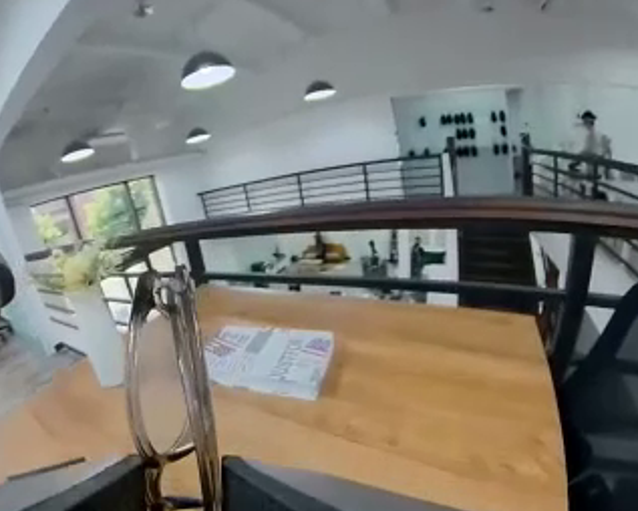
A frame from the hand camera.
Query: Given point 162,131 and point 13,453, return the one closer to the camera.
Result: point 13,453
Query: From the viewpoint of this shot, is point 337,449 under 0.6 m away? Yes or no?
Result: Yes
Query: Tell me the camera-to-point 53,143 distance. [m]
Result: 3.69
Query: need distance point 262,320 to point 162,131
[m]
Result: 6.07
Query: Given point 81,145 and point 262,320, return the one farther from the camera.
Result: point 81,145
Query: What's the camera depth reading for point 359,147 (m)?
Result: 6.61
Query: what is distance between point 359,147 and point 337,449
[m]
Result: 6.74
